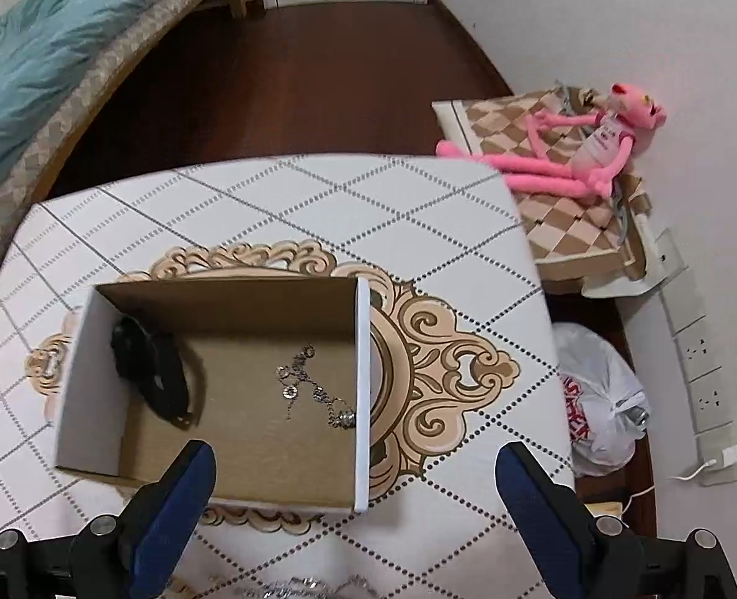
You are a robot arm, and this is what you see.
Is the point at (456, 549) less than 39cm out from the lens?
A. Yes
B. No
A. Yes
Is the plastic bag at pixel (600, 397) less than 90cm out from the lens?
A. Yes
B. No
A. Yes
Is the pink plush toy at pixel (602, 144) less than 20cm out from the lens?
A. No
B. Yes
A. No
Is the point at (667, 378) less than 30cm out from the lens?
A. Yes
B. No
B. No
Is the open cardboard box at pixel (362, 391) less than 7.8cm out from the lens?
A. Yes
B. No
B. No
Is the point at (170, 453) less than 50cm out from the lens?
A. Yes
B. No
A. Yes
